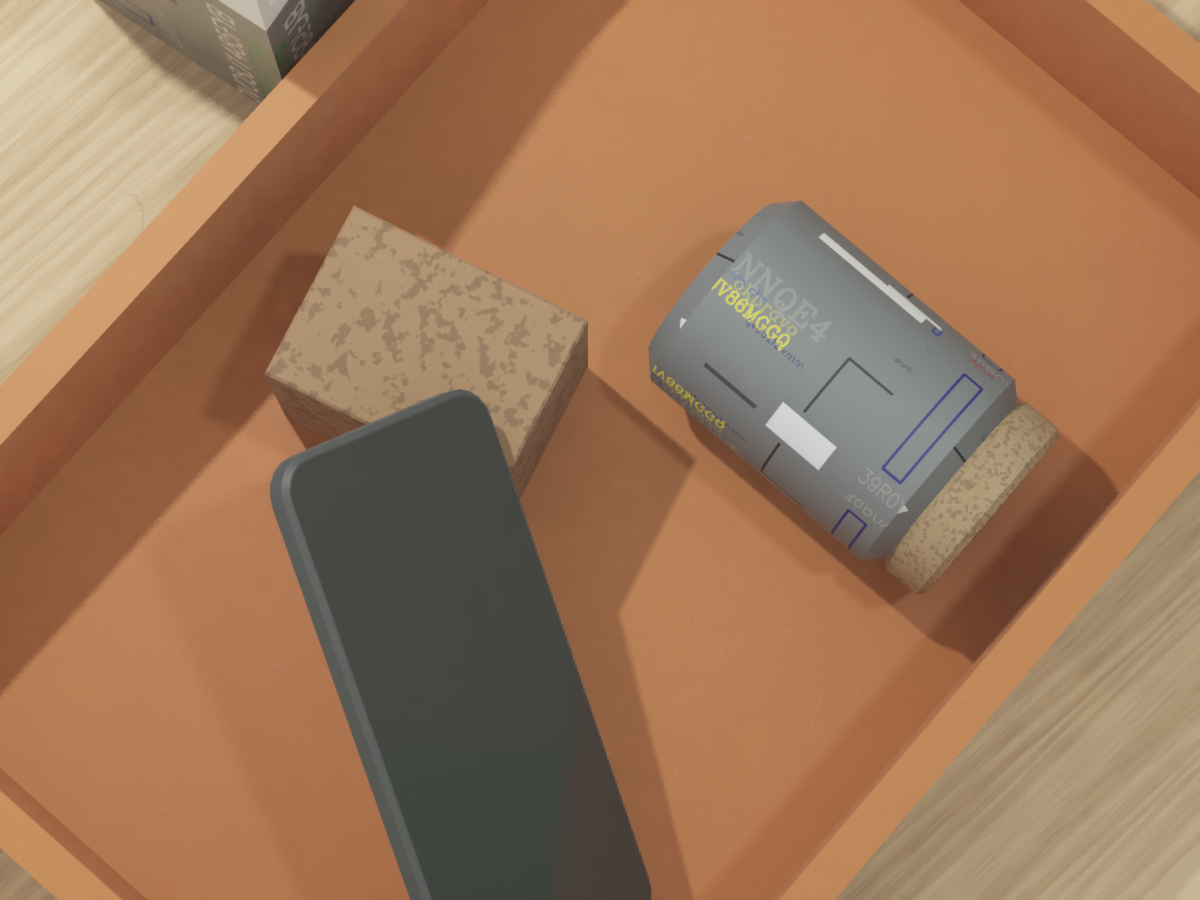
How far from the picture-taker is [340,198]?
95.8 centimetres

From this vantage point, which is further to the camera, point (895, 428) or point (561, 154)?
point (561, 154)

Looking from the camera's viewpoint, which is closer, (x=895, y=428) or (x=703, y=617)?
(x=895, y=428)

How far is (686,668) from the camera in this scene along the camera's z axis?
36.80 inches

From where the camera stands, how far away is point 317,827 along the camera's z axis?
0.926 meters

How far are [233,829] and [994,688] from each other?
0.225 metres

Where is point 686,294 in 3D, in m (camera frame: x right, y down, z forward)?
(0.024, -0.043, 0.894)

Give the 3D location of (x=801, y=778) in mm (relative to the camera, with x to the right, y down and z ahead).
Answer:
(58, 95, 929)

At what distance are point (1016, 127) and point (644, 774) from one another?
0.731 feet

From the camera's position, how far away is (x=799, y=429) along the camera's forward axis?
0.887 metres

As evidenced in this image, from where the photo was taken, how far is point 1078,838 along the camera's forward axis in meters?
0.930

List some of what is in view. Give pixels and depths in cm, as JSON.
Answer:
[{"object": "box", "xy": [425, 342], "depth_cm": 88.4}]

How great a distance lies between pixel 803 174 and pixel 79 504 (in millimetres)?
235

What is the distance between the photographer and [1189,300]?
0.954 metres

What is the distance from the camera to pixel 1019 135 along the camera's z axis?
0.963 m

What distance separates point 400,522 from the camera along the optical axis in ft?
2.768

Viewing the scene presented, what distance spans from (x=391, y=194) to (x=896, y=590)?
190 mm

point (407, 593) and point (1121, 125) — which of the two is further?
point (1121, 125)
